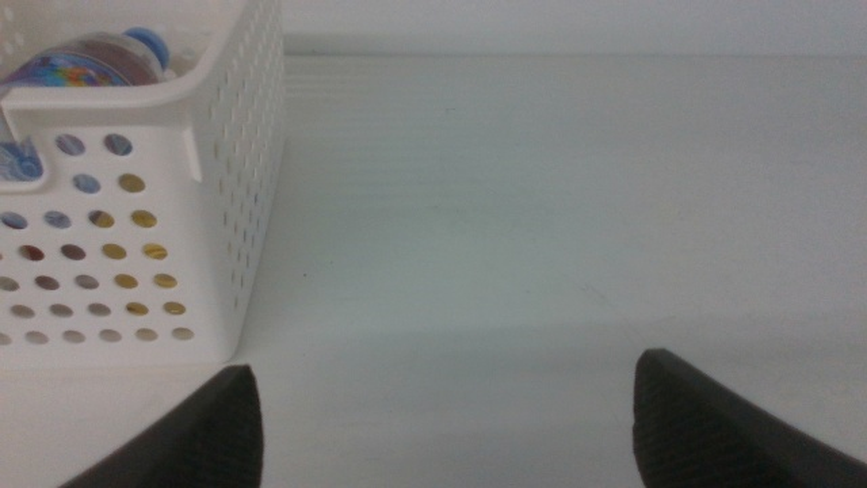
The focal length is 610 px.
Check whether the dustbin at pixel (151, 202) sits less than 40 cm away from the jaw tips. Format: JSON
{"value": true}
